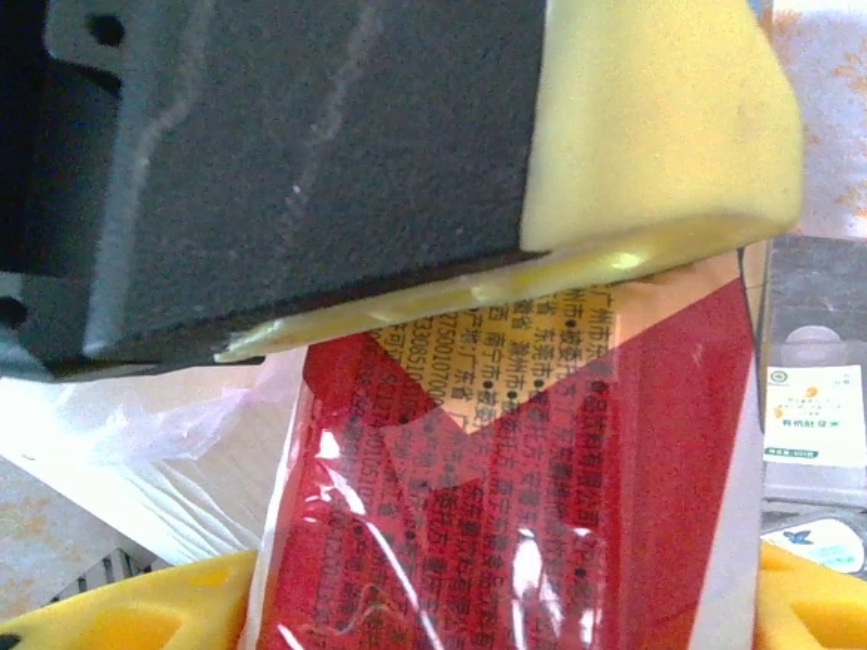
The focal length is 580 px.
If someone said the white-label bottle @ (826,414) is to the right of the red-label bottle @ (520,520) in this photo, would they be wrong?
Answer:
No
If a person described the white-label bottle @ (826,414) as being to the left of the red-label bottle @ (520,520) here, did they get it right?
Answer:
No
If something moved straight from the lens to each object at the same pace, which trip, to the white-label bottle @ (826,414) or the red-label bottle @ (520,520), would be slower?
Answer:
The white-label bottle
